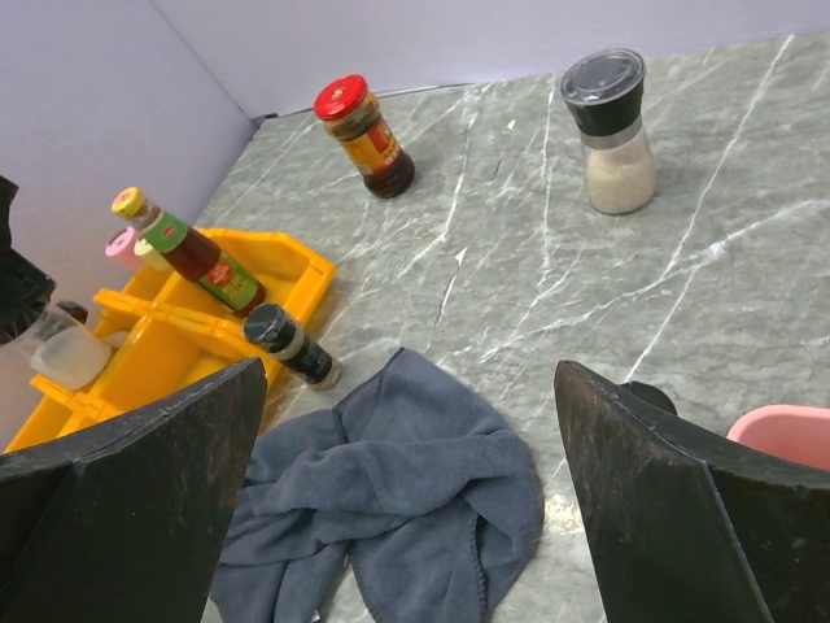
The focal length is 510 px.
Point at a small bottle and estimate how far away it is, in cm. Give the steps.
Pixel: (272, 330)
Edge pixels: (282, 362), (304, 332)
Size in the image = √((304 - 282)² + (362 - 332)²) = 37 px
Actual size ≈ 3.2 cm
Depth = focal length × actual size / size in the image = 510 × 3.2 / 37 = 44.1 cm
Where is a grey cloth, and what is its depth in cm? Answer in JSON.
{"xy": [407, 479], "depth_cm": 39.1}
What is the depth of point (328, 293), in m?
0.587
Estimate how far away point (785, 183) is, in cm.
42.1
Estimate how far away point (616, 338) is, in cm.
41.2
